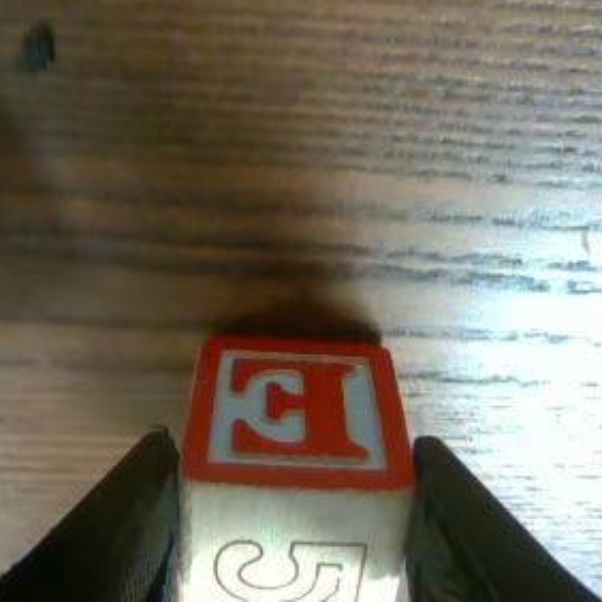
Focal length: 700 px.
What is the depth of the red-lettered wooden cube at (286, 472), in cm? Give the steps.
Actual span ≈ 2.7 cm
Endpoints: (183, 467), (413, 479)
Span in pixels = √((413 − 183)² + (479 − 467)²) = 230 px
Depth = focal length × actual span / span in pixels = 700 × 2.7 / 230 = 8.2 cm
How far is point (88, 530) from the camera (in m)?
0.066
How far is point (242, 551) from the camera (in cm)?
8.3
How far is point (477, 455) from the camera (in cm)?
12.3
